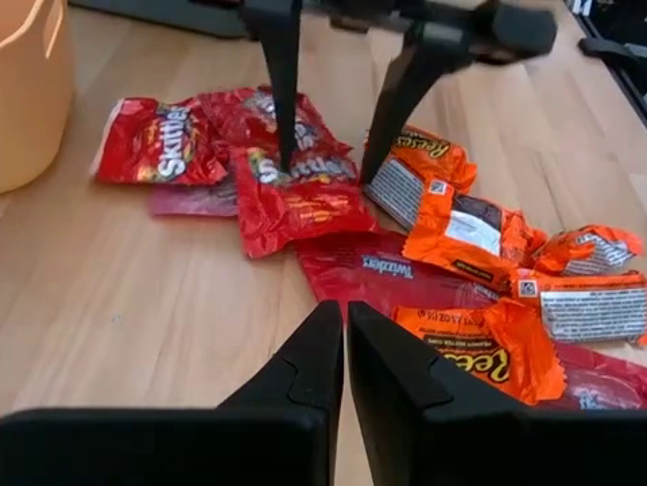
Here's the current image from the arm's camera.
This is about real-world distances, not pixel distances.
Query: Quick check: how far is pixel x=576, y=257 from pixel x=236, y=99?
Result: 8.4 inches
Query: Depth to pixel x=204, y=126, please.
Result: 9.9 inches
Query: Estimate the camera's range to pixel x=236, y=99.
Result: 10.7 inches
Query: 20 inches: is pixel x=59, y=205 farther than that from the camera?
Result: No
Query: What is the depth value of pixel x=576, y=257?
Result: 8.9 inches
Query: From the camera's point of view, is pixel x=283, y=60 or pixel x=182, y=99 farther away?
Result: Pixel x=182, y=99
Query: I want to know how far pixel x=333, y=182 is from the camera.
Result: 9.1 inches
